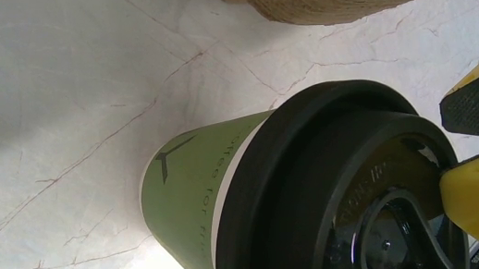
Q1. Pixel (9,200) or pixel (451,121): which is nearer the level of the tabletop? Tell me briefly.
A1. Pixel (9,200) is lower.

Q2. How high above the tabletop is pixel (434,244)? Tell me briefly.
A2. It's 12.0 cm up.

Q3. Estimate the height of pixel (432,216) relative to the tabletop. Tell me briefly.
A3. Its height is 11.7 cm.

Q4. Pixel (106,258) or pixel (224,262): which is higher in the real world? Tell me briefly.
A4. Pixel (224,262) is higher.

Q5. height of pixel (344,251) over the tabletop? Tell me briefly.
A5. Its height is 11.5 cm.

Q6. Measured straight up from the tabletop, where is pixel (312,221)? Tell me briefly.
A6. Its height is 11.6 cm.

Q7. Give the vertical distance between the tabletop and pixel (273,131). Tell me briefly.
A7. It's 10.1 cm up.

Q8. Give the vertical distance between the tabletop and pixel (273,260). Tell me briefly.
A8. Its height is 10.8 cm.

